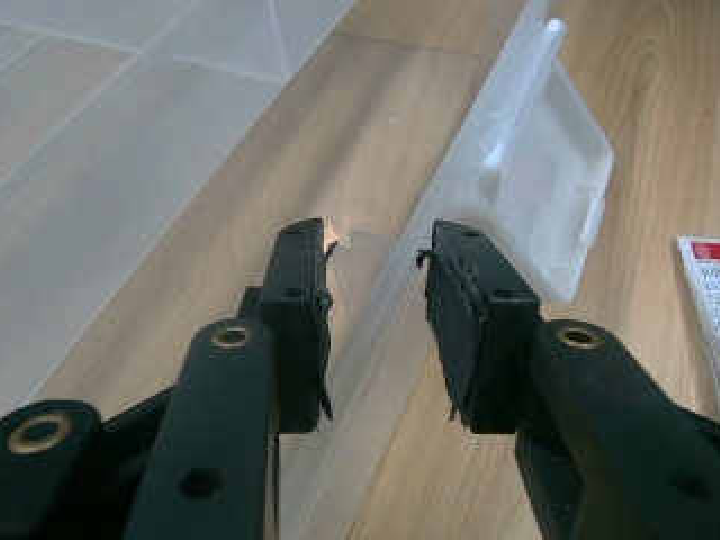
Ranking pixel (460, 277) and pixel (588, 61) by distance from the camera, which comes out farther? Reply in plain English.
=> Pixel (588, 61), I'd say.
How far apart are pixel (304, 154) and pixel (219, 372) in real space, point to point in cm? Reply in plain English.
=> I'd say 21.4 centimetres.
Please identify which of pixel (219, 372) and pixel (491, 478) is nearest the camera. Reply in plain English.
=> Pixel (219, 372) is closer.
